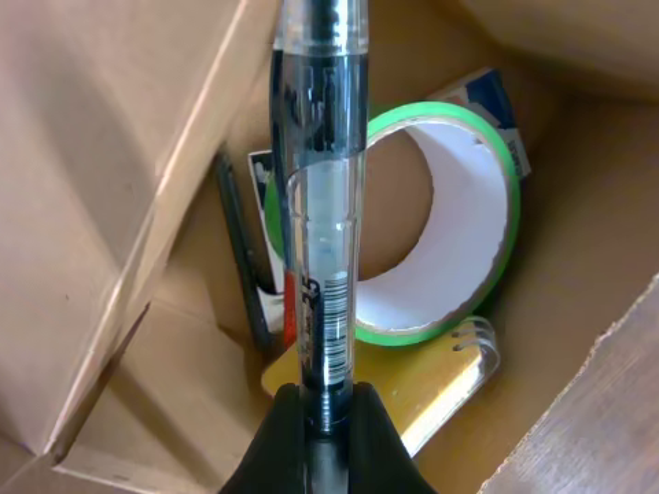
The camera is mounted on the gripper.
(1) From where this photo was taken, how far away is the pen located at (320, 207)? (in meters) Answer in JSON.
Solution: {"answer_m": 0.069}
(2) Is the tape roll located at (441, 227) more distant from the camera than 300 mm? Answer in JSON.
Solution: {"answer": false}
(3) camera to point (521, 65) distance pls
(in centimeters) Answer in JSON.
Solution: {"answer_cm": 19.5}
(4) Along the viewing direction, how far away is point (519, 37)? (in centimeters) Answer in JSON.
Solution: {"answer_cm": 16.8}
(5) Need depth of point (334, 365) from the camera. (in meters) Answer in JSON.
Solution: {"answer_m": 0.081}
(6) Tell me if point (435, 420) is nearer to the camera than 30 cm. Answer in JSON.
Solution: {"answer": true}
